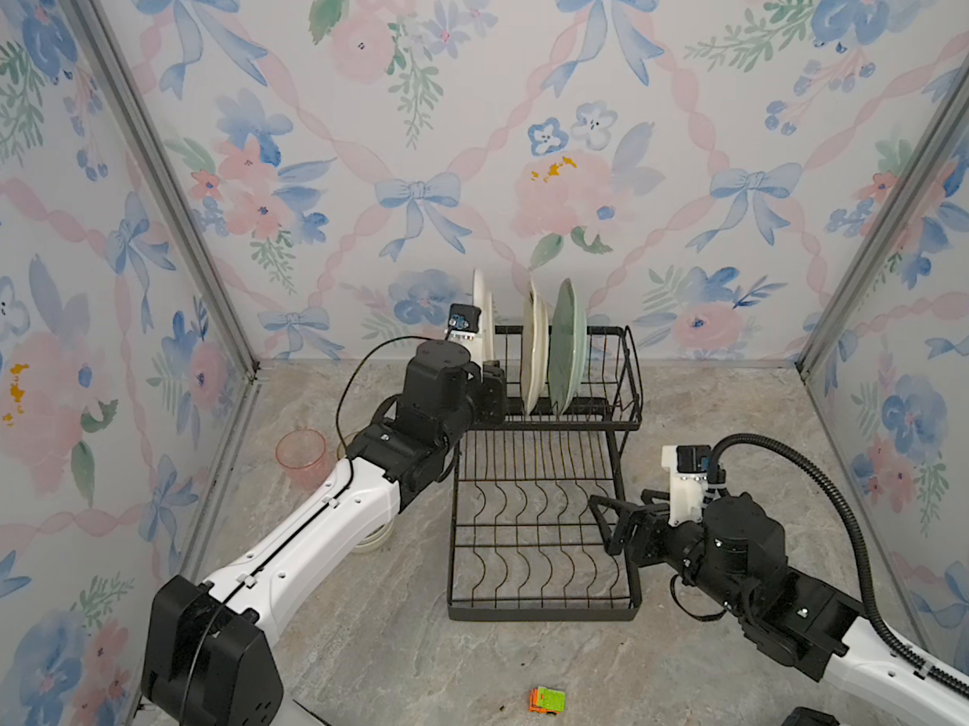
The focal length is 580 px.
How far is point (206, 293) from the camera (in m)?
1.080
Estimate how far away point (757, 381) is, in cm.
121.0
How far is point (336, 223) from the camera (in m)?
1.019
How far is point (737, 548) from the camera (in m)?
0.546
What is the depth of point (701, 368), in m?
1.237
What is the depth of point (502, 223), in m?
1.031
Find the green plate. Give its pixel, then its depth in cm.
(567, 379), 76.4 cm
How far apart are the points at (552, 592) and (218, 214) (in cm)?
84.4
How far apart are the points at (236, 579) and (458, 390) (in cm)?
27.0
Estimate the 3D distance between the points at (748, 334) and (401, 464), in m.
0.933
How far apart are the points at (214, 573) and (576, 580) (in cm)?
59.4
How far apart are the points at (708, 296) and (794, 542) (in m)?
0.484
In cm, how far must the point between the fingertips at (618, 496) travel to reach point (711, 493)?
13.8
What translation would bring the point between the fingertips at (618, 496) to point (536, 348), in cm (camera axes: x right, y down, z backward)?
-10.6, -19.0, 0.2
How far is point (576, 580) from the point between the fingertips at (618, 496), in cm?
23.0
